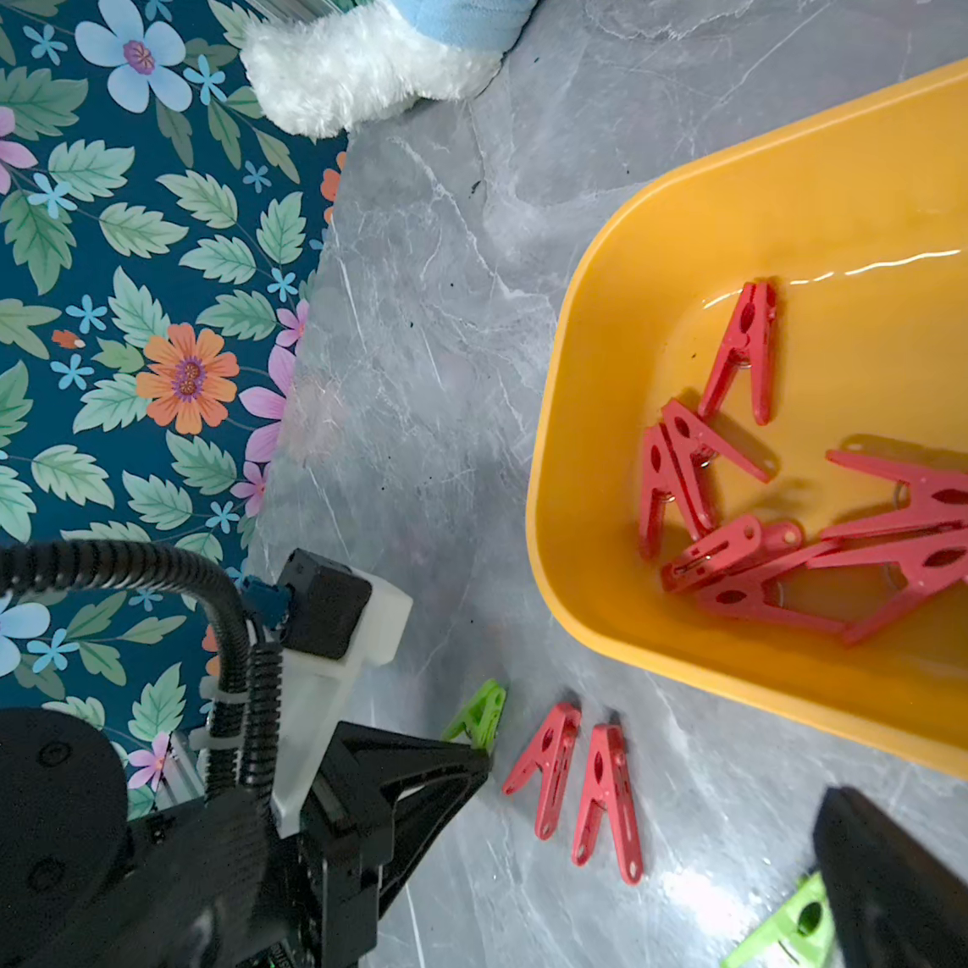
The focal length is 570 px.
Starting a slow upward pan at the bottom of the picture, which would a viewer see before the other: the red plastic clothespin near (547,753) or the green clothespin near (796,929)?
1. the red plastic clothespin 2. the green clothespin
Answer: 2
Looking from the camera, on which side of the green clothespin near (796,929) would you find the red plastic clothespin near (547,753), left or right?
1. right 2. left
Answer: 2
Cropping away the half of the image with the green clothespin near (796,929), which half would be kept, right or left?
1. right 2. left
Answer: 2
